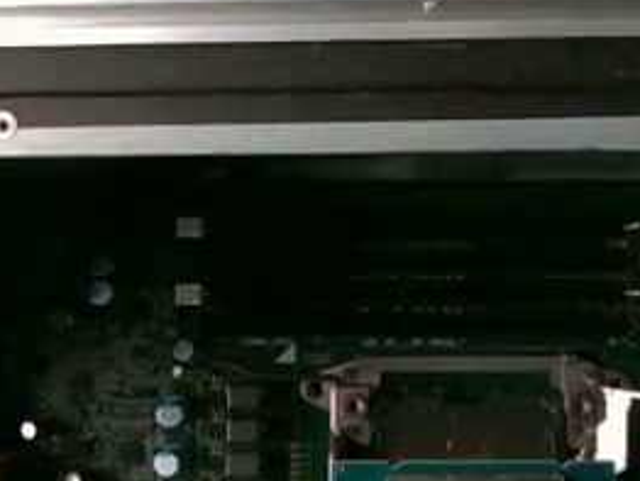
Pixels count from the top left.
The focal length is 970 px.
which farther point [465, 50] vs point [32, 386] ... Point [32, 386]
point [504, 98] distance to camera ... 15.5cm
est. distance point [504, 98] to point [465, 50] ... 1.0cm
